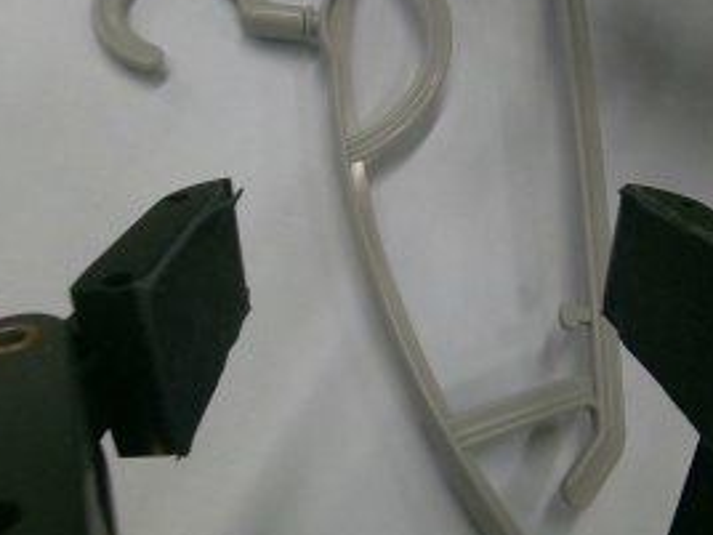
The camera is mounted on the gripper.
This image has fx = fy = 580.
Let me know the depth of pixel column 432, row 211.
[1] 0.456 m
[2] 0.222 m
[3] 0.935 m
2
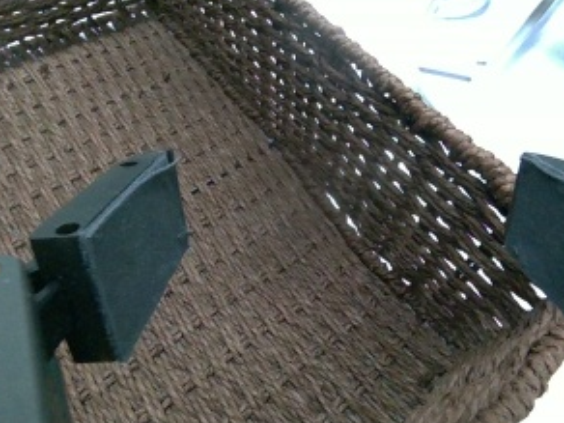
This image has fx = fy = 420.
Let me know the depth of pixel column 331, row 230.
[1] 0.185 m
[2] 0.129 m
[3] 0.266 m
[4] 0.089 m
3
